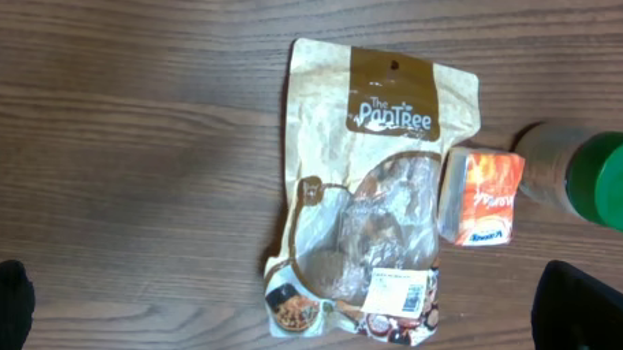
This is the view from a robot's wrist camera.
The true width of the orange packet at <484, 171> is 5.5 cm.
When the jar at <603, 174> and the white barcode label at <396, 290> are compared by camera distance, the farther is the white barcode label.
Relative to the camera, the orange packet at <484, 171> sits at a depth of 33.4 cm.
